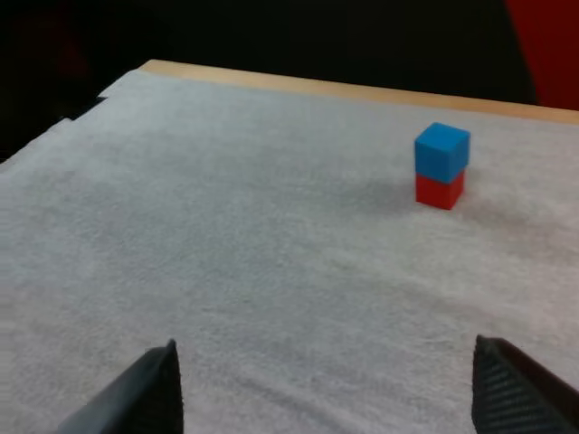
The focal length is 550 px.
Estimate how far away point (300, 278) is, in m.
0.543
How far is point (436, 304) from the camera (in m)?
0.494
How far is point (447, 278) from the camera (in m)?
0.514
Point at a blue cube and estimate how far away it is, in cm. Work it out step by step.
Pixel: (441, 148)
Opposite edges: (433, 179), (449, 126)
Apparent size = sqrt((449 - 433)^2 + (179 - 126)^2) = 55 px
Real size: about 5.5 cm
Distance = focal length * real size / apparent size = 550 * 5.5 / 55 = 55.0 cm
